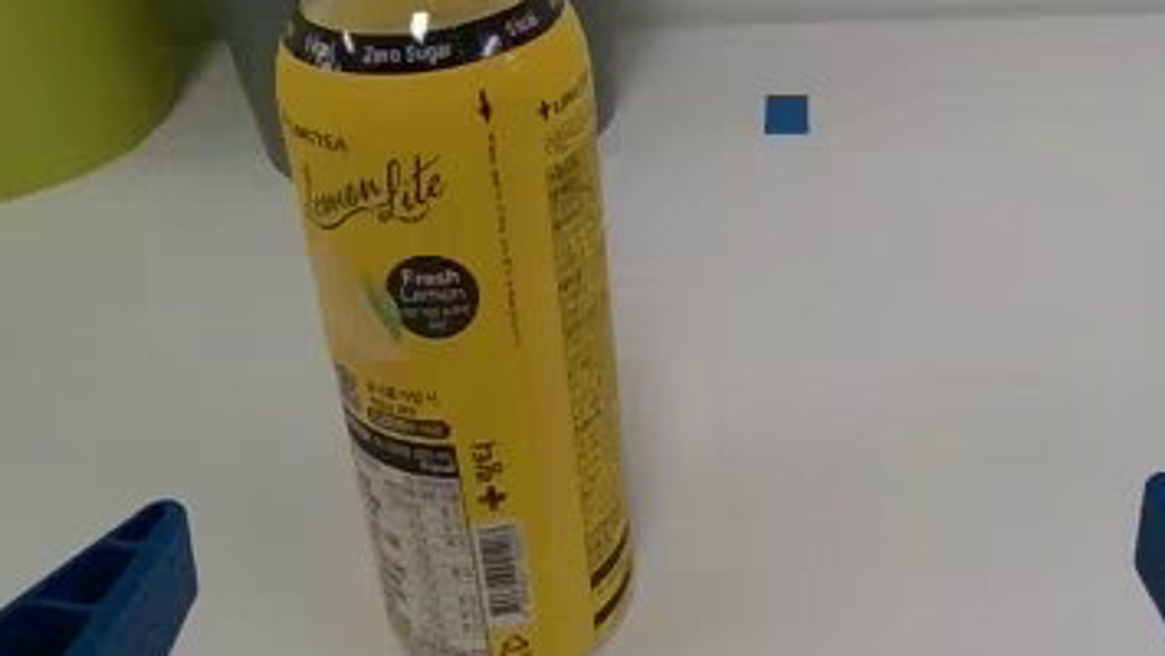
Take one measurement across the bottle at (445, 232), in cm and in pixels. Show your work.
Real size ≈ 5.8 cm
Opposite edges: (310, 249), (597, 213)
Size in pixels = sqrt((597 - 310)^2 + (249 - 213)^2) = 289 px
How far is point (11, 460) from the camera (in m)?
0.384
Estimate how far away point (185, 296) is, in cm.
46.1
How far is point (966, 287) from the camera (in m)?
0.444
